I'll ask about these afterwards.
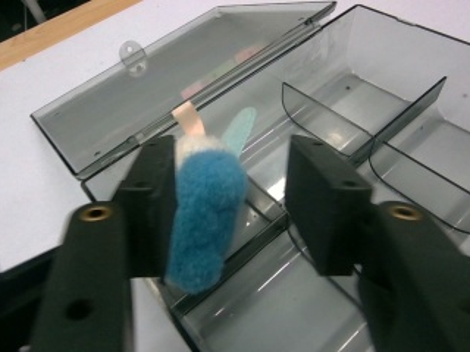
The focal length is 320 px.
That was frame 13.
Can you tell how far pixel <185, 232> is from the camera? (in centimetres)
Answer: 12.1 cm
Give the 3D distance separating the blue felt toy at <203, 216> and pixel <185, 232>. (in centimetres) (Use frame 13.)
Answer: 0.9 cm
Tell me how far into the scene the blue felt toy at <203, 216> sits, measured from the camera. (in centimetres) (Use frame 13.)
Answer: 12.2 cm
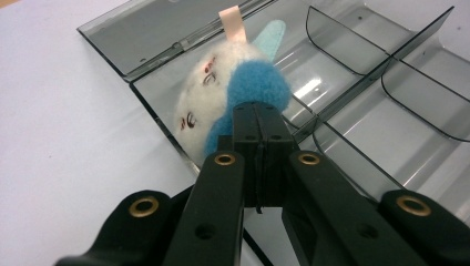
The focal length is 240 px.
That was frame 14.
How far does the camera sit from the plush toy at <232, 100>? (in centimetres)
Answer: 9.5 cm
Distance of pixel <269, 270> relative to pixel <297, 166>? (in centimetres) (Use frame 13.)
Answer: 6.4 cm
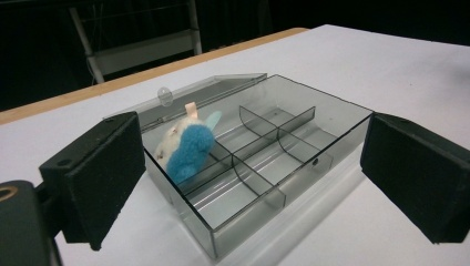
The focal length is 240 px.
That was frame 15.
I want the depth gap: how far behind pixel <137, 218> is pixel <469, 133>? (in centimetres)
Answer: 6.3 cm
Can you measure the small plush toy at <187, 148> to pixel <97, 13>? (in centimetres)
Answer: 186.3 cm
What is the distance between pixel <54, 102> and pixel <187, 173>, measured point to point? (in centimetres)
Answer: 35.4 cm
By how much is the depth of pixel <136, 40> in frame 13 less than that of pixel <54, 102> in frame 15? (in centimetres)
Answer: 12.9 cm
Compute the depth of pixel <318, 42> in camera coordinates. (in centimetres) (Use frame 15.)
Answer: 54.3 cm
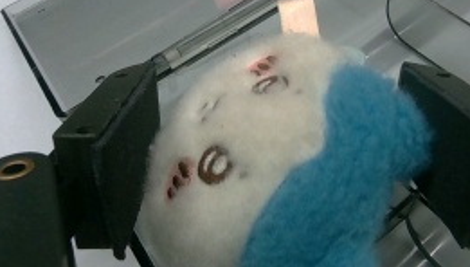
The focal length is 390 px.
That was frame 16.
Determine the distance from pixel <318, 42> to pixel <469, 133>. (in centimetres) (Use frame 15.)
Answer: 35.9 cm
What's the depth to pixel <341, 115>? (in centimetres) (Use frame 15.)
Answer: 24.5 cm
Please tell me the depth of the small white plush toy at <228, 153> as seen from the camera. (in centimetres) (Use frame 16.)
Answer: 6.9 cm
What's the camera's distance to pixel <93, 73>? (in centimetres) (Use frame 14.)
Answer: 17.7 cm
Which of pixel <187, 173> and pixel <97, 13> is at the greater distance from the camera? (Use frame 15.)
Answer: Pixel <97, 13>
